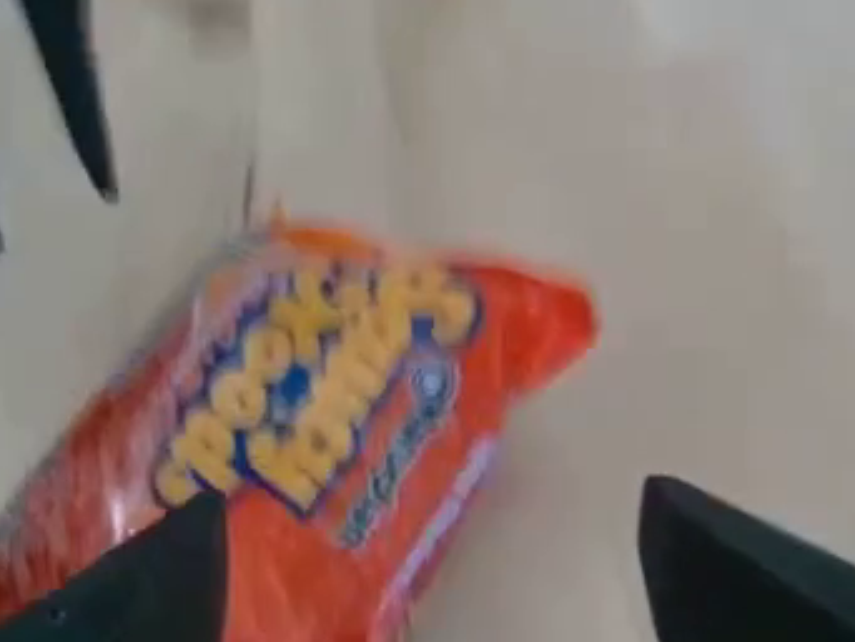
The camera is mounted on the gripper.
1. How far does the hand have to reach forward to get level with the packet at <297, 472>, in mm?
66 mm
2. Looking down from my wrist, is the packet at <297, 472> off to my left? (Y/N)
Y
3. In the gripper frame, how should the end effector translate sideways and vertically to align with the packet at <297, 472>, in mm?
left by 21 mm; down by 22 mm
